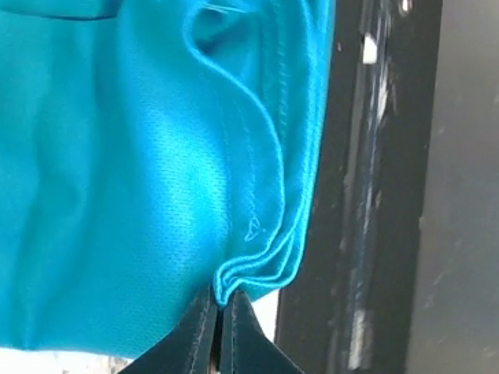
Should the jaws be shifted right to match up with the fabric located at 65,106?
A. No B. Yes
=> A
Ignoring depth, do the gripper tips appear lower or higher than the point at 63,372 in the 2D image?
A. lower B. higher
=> B
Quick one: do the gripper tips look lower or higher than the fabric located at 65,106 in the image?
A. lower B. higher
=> A
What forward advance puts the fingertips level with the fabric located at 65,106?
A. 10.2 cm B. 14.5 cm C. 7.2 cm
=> C
